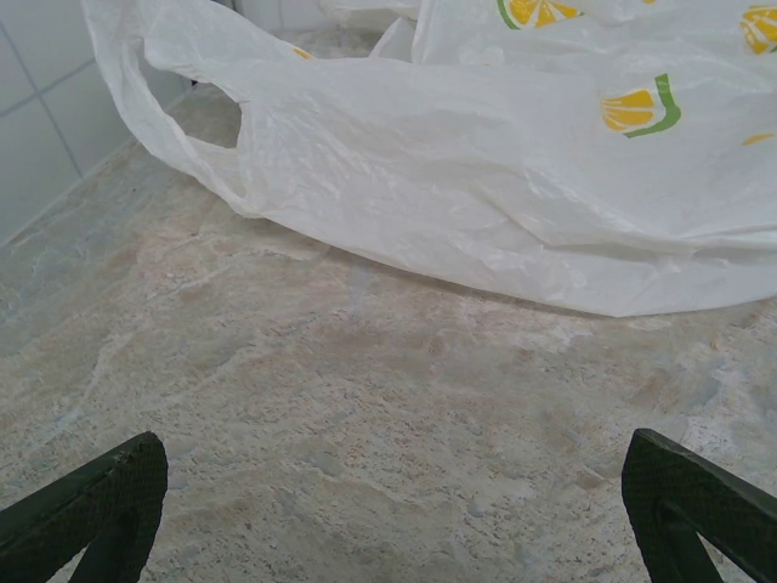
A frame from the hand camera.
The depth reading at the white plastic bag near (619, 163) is 232 millimeters.
